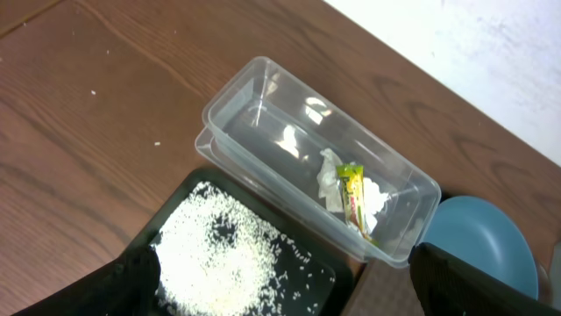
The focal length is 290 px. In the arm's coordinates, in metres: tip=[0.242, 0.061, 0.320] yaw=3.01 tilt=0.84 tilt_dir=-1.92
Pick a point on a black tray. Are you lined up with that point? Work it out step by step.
Black tray: at (330, 293)
Going straight down, the gripper lands at: (225, 264)
Gap right in the picture ~ 0.151 m
Gap up in the picture ~ -0.038 m
Picture right, in the arm's axes = (cos(yaw), sin(yaw)) = (cos(3.01), sin(3.01)) = (-0.991, 0.131)
Picture up, in the arm's axes = (-sin(yaw), cos(yaw)) = (-0.131, -0.991)
Move = gap right * picture right + gap up * picture up = 0.151 * (-0.991, 0.131) + (-0.038) * (-0.131, -0.991) = (-0.145, 0.057) m
Target = tip + move = (0.242, 0.061) + (-0.145, 0.057) = (0.097, 0.118) m
Distance to move = sqrt((-0.145)**2 + 0.057**2) = 0.156 m
Lined up (within 0.02 m)? 0.156 >= 0.02, so no
